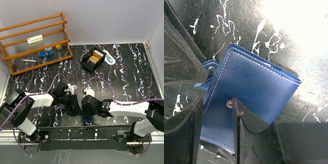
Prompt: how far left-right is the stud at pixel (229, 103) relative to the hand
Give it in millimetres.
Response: Taken left-right from the claw, the stud at pixel (229, 103) is located 12 mm right.

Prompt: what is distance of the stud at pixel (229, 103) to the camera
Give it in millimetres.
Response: From where the picture was taken, the stud at pixel (229, 103) is about 152 mm away.

